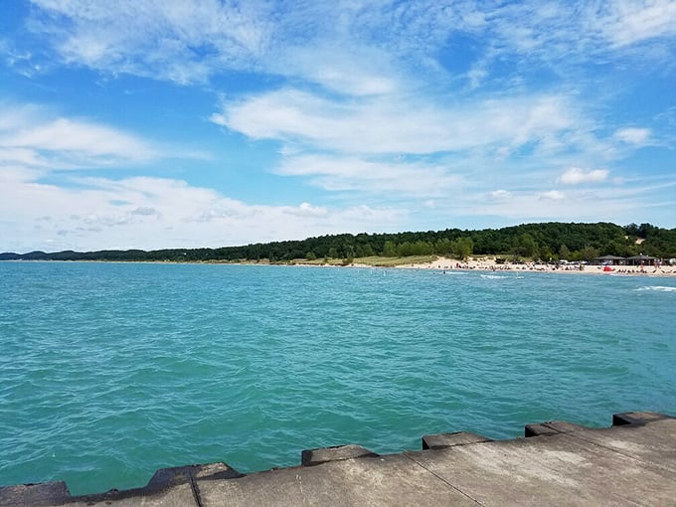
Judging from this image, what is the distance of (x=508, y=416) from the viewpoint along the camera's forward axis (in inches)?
484

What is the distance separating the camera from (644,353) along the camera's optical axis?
21.2 metres

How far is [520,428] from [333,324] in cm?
2079

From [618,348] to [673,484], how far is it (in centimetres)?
1981

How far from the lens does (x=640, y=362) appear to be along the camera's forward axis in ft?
63.1

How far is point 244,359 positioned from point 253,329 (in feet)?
31.6

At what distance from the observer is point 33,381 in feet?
55.0

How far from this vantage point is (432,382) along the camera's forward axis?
52.0ft

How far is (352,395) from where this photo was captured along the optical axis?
47.1 feet

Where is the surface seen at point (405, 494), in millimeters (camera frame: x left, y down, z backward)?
(-775, 2785, -5238)

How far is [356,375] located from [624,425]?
397 inches

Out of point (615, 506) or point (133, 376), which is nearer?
point (615, 506)

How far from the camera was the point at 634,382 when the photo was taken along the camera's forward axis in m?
16.0

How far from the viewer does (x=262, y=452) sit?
10141mm

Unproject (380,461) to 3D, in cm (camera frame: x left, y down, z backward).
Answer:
(-58, 288, -627)

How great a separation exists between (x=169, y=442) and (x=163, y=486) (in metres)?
5.93

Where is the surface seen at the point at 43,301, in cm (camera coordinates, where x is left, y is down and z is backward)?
(3378, 553, -5197)

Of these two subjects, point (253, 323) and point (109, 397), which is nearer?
point (109, 397)

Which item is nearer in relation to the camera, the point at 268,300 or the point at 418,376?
the point at 418,376

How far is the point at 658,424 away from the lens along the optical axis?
25.8 feet

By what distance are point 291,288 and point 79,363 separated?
54663mm

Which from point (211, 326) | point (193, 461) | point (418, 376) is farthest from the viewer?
point (211, 326)

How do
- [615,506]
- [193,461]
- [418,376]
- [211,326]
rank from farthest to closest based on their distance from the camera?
[211,326] > [418,376] > [193,461] > [615,506]
